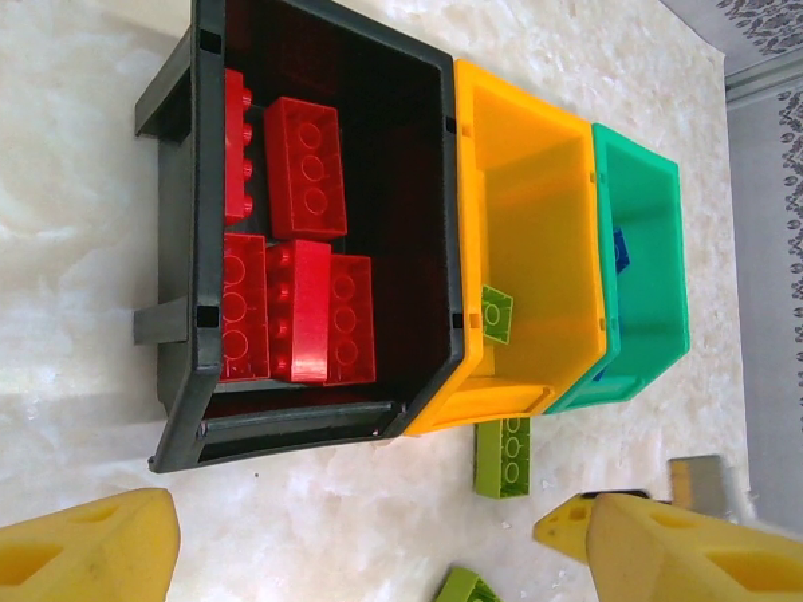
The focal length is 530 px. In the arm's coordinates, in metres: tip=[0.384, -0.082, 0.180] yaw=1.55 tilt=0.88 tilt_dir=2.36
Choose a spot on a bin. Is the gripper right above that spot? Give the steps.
Bin: at (542, 228)
Where the gripper would land: (157, 454)
Error right in the picture ≈ 0.222 m
Error up in the picture ≈ 0.129 m
Picture right, in the arm's axes = (cos(yaw), sin(yaw)) = (cos(1.55), sin(1.55)) = (0.021, 1.000)
Picture up, in the arm's axes = (-sin(yaw), cos(yaw)) = (-1.000, 0.021)
Move = error right × picture right + error up × picture up = 0.222 × (0.021, 1.000) + 0.129 × (-1.000, 0.021) = (-0.124, 0.225) m
Target = tip + move = (0.384, -0.082) + (-0.124, 0.225) = (0.260, 0.143) m
Distance to move = √((-0.124)² + 0.225²) = 0.257 m
Lined up (within 0.02 m)? 0.257 ≥ 0.02, so no
